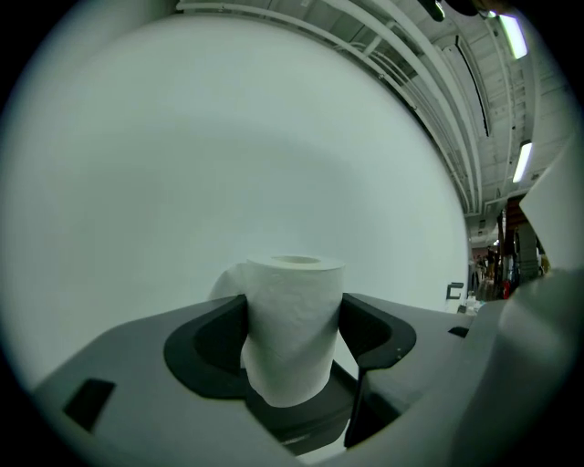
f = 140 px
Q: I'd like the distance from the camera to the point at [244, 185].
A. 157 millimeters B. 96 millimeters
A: A. 157 millimeters
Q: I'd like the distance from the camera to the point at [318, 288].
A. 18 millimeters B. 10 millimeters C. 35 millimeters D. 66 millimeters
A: D. 66 millimeters
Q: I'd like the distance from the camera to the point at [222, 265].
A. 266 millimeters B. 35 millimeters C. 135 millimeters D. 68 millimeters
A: C. 135 millimeters
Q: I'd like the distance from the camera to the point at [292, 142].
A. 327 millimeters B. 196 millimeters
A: B. 196 millimeters
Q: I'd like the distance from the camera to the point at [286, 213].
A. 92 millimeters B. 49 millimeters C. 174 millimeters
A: C. 174 millimeters
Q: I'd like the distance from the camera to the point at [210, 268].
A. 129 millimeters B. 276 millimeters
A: A. 129 millimeters
